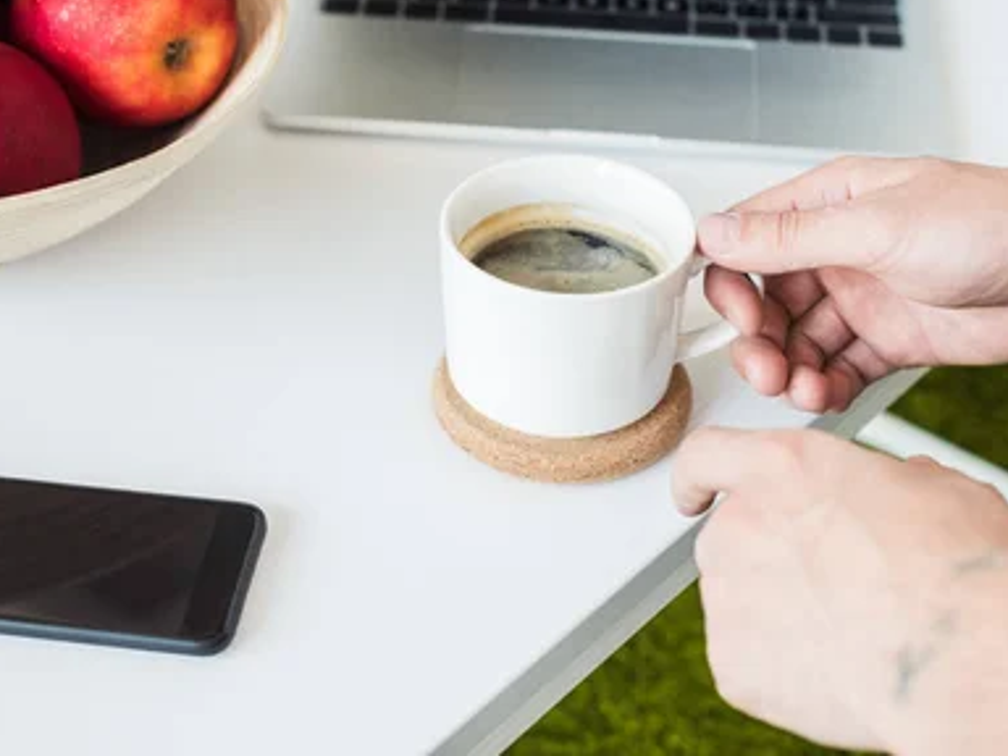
Question: does the cork coaster at (568,450) exceed 50 inches in distance from the camera
Reply YES or NO.
Answer: NO

Question: what is distance of the white coffee cup at (570,329) to the camera
Answer: 32.1 inches

Question: the spot at pixel (815,339) vs the spot at pixel (1004,599), which is further away
Answer: The spot at pixel (815,339)

Question: Camera-to-smartphone at (38,560) range?
Answer: 32.1 inches

Question: What's the distance from my viewpoint to the spot at pixel (402,557)?
Answer: 32.7 inches

Question: Please tell me the depth of the spot at pixel (59,402) as seen from the camera.
Answer: 35.0 inches

Question: Using depth, how far is the white coffee cup at (570,329) from the smartphone at (38,560)?
Answer: 7.2 inches

